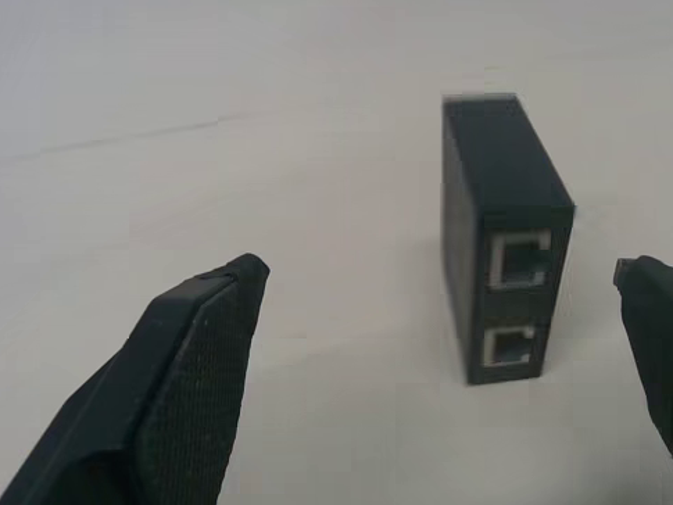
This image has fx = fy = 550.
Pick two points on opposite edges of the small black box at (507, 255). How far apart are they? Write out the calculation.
Real size ≈ 7.0 cm
Opposite edges: (507, 96), (507, 379)
Apparent size = 379 − 96 = 283 px
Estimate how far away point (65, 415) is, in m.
0.061
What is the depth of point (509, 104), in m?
0.137
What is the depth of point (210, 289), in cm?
8.2
